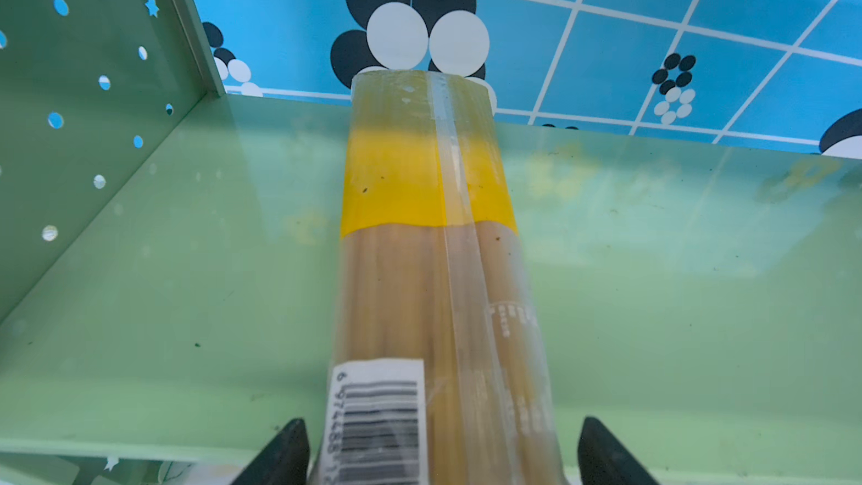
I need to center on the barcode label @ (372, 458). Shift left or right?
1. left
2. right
1. left
